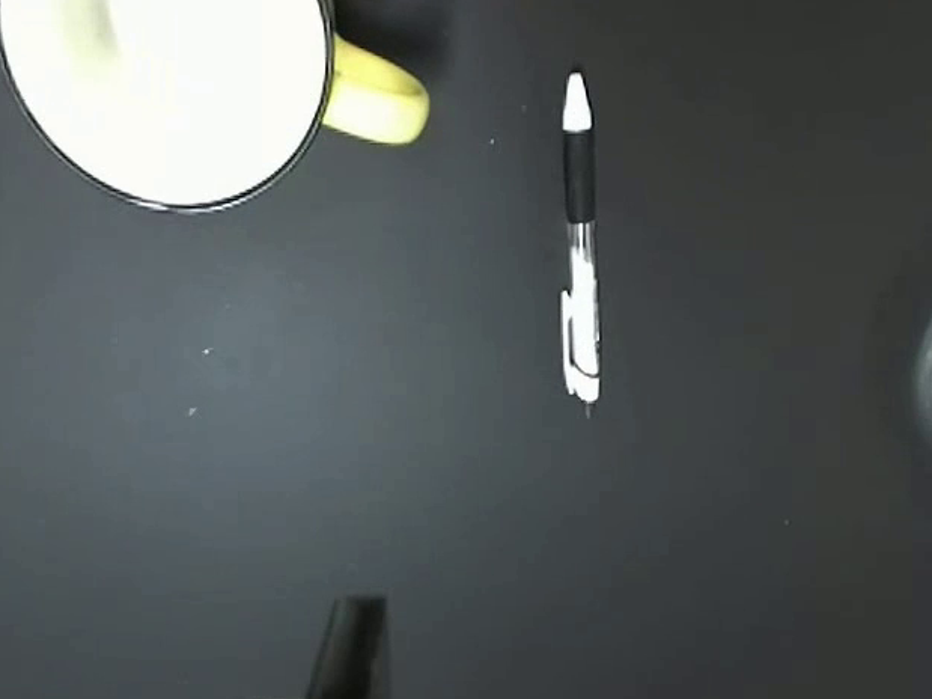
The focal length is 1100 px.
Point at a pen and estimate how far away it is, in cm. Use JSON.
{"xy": [580, 246], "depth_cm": 43.4}
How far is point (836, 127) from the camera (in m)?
0.42
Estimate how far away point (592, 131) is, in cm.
41.8
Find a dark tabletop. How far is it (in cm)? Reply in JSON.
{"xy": [42, 413], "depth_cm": 46.4}
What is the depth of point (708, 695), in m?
0.57
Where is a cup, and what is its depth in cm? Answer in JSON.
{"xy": [175, 83], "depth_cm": 32.0}
